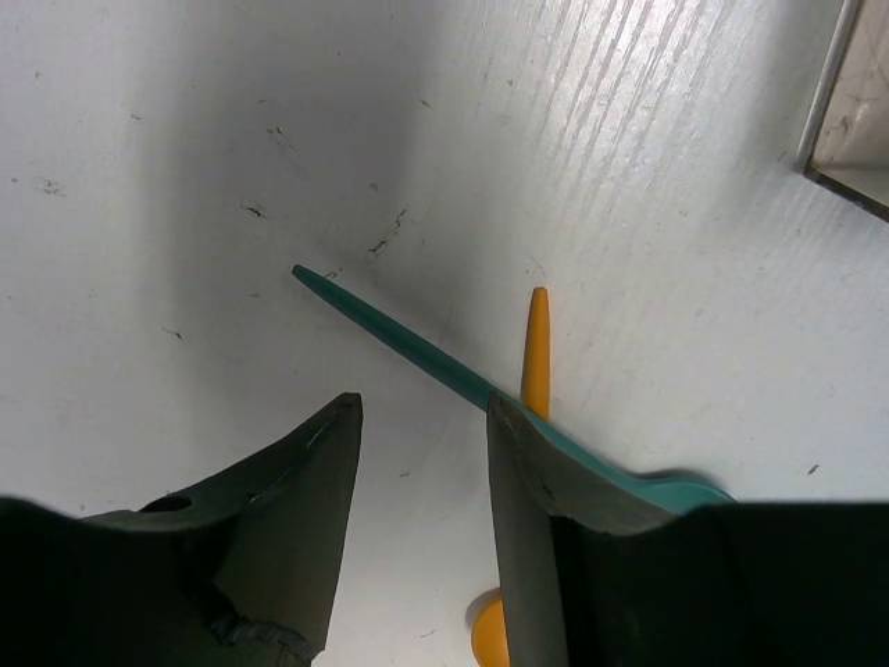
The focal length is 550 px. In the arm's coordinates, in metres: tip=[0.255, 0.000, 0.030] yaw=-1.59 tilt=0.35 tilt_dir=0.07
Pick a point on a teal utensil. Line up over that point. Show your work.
Teal utensil: pixel (417, 348)
Where the gripper would land: (426, 362)
Error right in the picture ≈ -0.003 m
Error up in the picture ≈ 0.005 m
Picture right, in the arm's axes = (cos(yaw), sin(yaw)) = (cos(-1.59), sin(-1.59)) = (-0.019, -1.000)
Picture up, in the arm's axes = (-sin(yaw), cos(yaw)) = (1.000, -0.019)
Move = error right × picture right + error up × picture up = -0.003 × (-0.019, -1.000) + 0.005 × (1.000, -0.019) = (0.005, 0.003) m
Goal = tip + move = (0.255, 0.000) + (0.005, 0.003) = (0.260, 0.003) m
Distance to move = √(0.005² + 0.003²) = 0.006 m
Lined up before the move (within 0.02 m)? 0.006 < 0.02, so yes
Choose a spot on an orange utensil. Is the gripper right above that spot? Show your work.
Orange utensil: pixel (536, 348)
Where the gripper would land: (426, 362)
Error right in the picture ≈ 0.033 m
Error up in the picture ≈ 0.006 m
Picture right, in the arm's axes = (cos(yaw), sin(yaw)) = (cos(-1.59), sin(-1.59)) = (-0.019, -1.000)
Picture up, in the arm's axes = (-sin(yaw), cos(yaw)) = (1.000, -0.019)
Move = error right × picture right + error up × picture up = 0.033 × (-0.019, -1.000) + 0.006 × (1.000, -0.019) = (0.005, -0.033) m
Goal = tip + move = (0.255, 0.000) + (0.005, -0.033) = (0.260, -0.033) m
Distance to move = √(0.005² + (-0.033)²) = 0.033 m
Lined up (within 0.02 m)? 0.033 ≥ 0.02, so no
